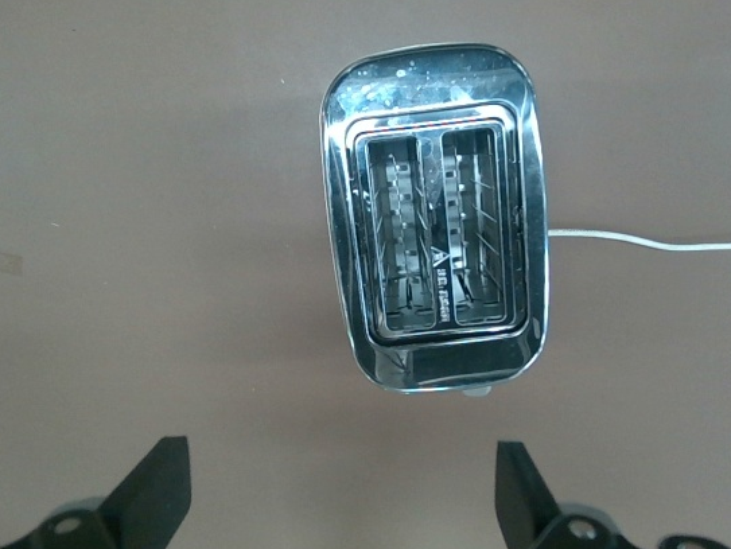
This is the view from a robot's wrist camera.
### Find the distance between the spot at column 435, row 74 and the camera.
34.1 cm

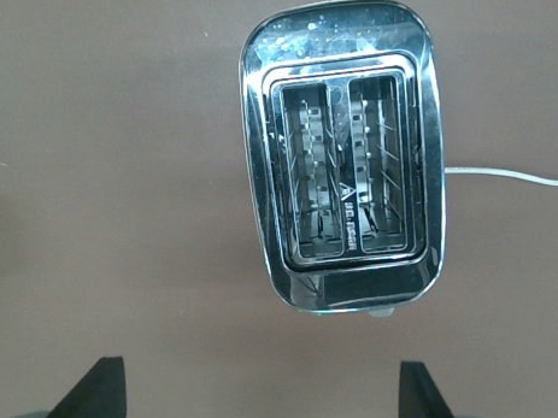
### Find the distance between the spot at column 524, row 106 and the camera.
51.9 cm

